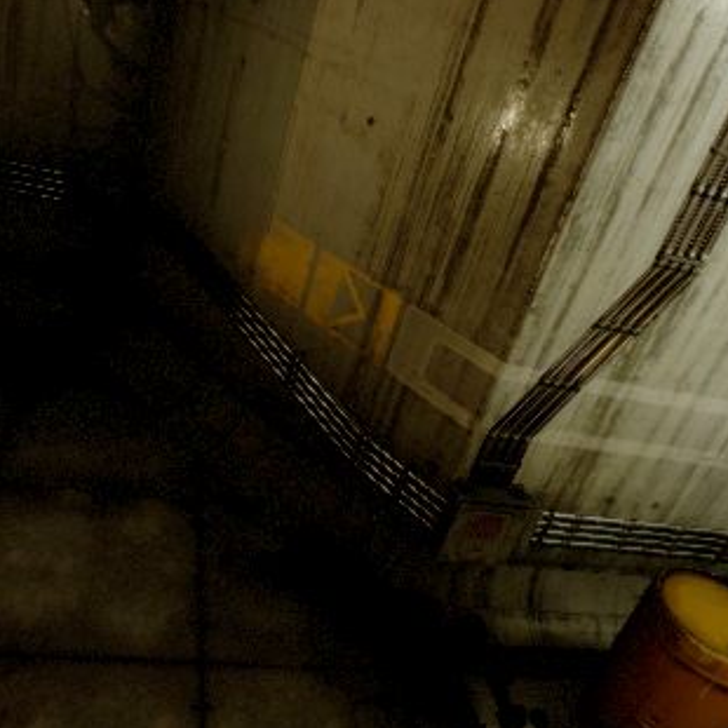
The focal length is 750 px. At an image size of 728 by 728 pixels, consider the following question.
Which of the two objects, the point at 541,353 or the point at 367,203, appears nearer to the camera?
the point at 541,353

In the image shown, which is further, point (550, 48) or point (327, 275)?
point (327, 275)

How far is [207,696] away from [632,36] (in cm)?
433

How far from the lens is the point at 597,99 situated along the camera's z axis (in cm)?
405

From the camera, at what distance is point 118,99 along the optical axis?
667 centimetres

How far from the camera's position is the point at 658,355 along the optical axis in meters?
4.91

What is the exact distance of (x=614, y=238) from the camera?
14.4ft

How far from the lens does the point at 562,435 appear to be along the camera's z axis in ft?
16.7

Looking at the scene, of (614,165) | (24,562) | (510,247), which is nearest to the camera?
(614,165)

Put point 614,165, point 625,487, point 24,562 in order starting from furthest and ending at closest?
1. point 625,487
2. point 24,562
3. point 614,165

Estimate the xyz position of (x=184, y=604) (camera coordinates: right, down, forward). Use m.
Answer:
(-1.20, 1.60, 4.95)

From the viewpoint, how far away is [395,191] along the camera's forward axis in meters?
5.02

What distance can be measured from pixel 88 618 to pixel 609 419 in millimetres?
3614

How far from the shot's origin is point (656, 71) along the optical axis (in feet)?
12.9

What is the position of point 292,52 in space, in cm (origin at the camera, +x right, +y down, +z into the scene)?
(-53, -225, 542)

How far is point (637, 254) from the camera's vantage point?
448 cm

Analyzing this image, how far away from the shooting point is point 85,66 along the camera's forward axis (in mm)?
6478

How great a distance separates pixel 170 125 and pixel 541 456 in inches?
165

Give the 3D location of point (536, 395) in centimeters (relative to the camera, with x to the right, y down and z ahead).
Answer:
(109, 20, 484)

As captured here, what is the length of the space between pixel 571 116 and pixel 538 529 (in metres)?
2.89

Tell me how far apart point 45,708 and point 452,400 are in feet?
9.87

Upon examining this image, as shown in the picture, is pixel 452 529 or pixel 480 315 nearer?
pixel 480 315

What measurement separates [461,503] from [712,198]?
2.38 meters
